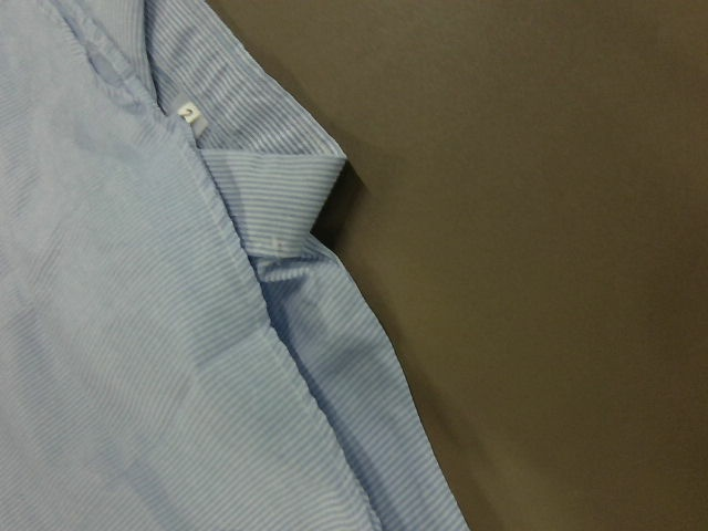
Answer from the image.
[request] I'm checking: pixel column 615, row 97 further than 33 centimeters from the camera?
[reply] No.
[request] what depth is pixel column 576, row 39 at
Answer in cm.
[reply] Around 18.1 centimeters.
[request] How far off is pixel column 110, row 360 from whoever took this picture (cm)?
[reply] Around 22.6 centimeters.
[request] Next, the distance between pixel column 521, row 96 and pixel column 633, row 300. Answer in cm.
[reply] Around 8.2 centimeters.
[request] Could you work out the distance between pixel column 622, row 310 and pixel column 615, row 97 (cm)?
[reply] Around 7.3 centimeters.
[request] Tell me how far into the scene pixel column 156, row 295 sits, measured from the camera. Answer in cm.
[reply] Around 20.7 centimeters.
[request] Report the depth value at pixel column 521, row 96. Answer in cm.
[reply] Around 18.7 centimeters.
